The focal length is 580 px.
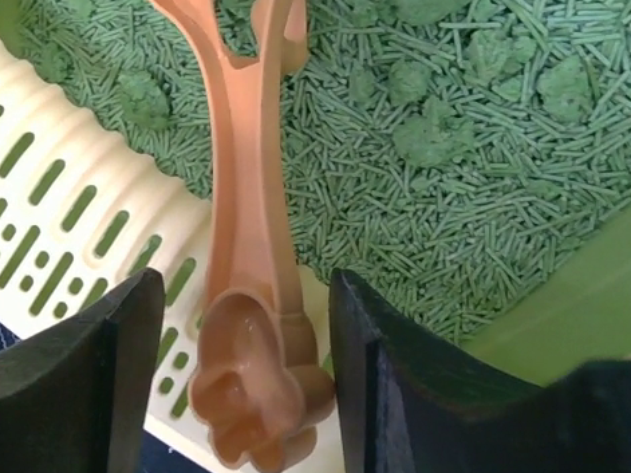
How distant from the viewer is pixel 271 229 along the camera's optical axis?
14.3 centimetres

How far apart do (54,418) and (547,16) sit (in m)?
0.172

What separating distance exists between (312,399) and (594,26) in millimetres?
136

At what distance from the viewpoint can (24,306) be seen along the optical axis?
17.0 centimetres

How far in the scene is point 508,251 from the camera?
0.688 ft

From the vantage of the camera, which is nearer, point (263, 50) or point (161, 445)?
point (263, 50)

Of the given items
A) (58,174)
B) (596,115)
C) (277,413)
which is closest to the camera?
(277,413)

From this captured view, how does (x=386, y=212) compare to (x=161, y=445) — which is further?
(x=161, y=445)

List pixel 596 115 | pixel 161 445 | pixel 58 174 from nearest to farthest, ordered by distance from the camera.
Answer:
pixel 58 174 < pixel 596 115 < pixel 161 445

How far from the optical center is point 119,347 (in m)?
0.104

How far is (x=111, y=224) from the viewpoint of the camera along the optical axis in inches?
6.42

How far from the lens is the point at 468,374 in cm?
8.1

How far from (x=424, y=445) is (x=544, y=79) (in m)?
0.147

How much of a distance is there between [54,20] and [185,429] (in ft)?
0.538

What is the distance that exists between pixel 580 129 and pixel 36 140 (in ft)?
0.545

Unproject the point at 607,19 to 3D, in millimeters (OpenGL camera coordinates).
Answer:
(85, 64, -173)

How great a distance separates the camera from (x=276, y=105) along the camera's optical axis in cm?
15.3

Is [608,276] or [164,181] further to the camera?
[608,276]

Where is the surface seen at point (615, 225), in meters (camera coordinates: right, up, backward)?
(0.099, 0.004, -0.198)

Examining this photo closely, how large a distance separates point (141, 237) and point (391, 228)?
91 millimetres

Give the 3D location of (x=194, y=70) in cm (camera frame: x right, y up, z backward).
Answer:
(-4.5, 6.2, -21.0)

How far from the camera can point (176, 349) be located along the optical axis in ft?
0.548

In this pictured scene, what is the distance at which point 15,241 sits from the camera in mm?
165
